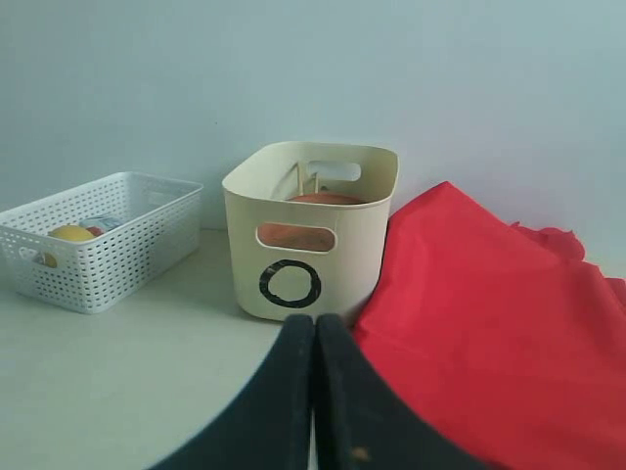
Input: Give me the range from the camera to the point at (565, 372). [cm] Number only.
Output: 43.2
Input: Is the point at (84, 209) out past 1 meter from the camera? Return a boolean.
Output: false
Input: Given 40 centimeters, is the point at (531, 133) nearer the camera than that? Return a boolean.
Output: false
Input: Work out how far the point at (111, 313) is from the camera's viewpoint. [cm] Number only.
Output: 52.3
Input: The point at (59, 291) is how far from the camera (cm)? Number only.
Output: 52.5
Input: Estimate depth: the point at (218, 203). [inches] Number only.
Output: 28.7
